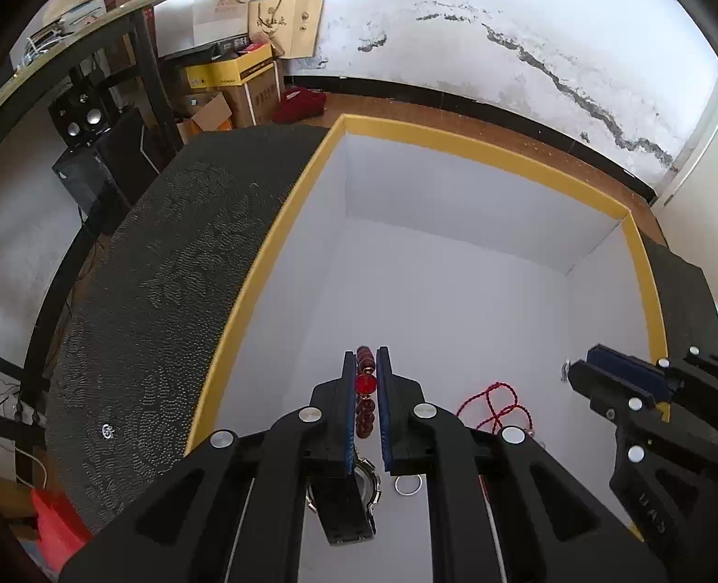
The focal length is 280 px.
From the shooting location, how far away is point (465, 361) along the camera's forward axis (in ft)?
0.648

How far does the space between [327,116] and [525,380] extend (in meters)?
1.312

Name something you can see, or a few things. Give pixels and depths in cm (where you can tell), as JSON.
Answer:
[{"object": "black textured mat", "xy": [153, 284], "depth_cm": 22.1}, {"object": "dark red bead bracelet", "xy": [365, 395]}]

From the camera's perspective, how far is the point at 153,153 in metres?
0.650

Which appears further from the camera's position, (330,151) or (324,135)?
(324,135)

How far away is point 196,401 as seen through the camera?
179mm

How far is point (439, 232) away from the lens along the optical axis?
0.241 metres

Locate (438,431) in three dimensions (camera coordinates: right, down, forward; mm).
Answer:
(22, 39, 71)

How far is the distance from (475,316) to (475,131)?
128.4 cm

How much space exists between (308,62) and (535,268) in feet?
4.901

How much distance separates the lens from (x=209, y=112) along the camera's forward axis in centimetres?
72.1

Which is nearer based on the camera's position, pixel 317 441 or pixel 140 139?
pixel 317 441

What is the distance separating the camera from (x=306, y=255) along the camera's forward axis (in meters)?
0.167

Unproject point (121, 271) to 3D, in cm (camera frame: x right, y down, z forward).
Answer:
(-25.7, -2.0, 22.6)

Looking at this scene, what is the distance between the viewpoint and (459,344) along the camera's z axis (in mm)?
203

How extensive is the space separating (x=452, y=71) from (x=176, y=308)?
1.451m

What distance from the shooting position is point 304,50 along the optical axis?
0.927 metres

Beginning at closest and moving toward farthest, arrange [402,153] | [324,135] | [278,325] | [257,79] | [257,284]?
[257,284]
[278,325]
[402,153]
[324,135]
[257,79]
